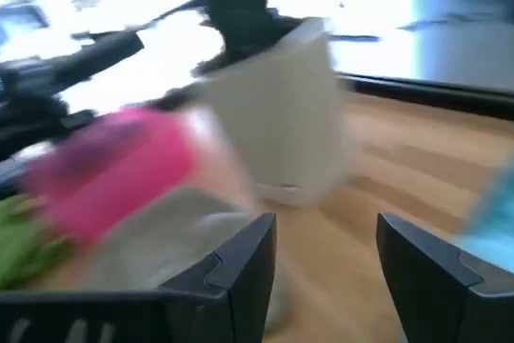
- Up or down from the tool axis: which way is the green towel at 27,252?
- down
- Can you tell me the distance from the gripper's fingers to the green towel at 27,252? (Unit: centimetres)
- ~40.8 cm
